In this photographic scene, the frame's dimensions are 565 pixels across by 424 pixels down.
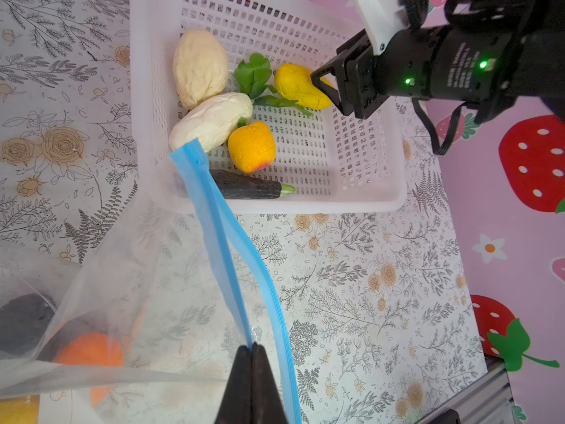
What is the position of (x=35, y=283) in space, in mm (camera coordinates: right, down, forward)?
(-258, 70, 213)

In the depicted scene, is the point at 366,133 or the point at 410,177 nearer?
the point at 366,133

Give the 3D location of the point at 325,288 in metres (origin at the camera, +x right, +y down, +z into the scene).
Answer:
(0.066, 0.118, 0.395)

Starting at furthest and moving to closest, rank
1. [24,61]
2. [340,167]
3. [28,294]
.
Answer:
[340,167] → [24,61] → [28,294]

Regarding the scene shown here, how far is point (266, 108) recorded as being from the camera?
39.7cm

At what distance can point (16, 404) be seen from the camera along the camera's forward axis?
0.620ft

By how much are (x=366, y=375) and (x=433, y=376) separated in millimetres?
176

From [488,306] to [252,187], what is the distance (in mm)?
653

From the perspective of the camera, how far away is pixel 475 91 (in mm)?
227

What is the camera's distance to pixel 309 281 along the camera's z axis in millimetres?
383

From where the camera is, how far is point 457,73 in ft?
0.754

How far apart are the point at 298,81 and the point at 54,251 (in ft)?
1.251

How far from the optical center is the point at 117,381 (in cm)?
23.1

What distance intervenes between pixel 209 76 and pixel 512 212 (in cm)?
67.3

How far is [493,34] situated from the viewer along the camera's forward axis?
21.2 cm

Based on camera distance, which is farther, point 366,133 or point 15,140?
point 366,133

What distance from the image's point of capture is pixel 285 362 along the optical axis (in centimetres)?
14.6
